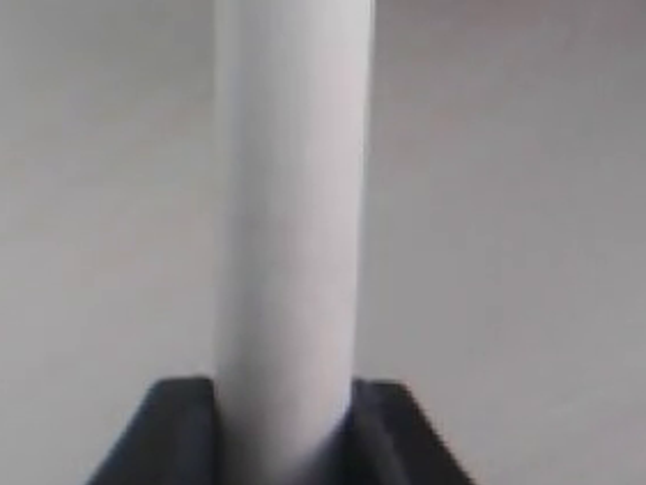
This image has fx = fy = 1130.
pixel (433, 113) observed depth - 31.1 centimeters
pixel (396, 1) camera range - 30.9 centimeters
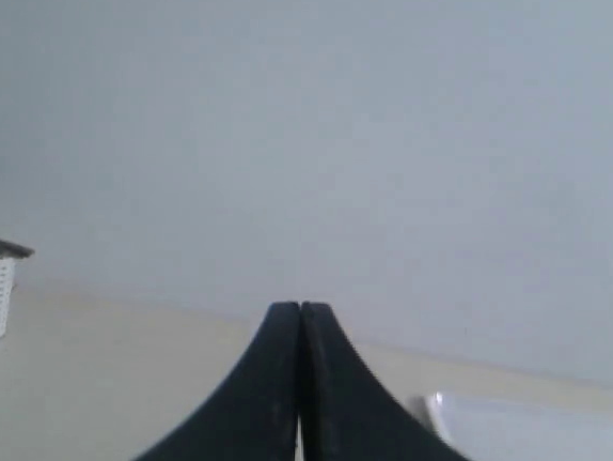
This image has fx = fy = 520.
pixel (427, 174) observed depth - 66.4 centimeters
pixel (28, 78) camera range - 64.8 centimeters
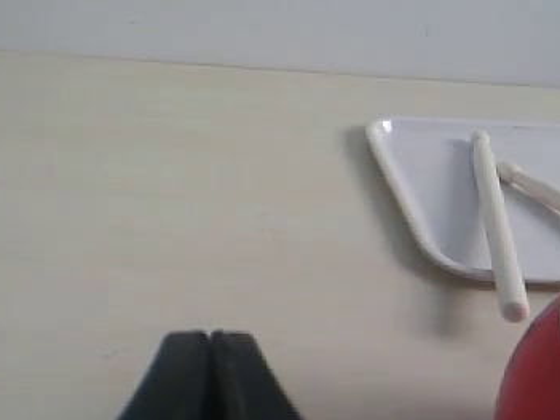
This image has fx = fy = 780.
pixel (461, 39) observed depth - 69.9 centimeters
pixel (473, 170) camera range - 57.2 centimeters
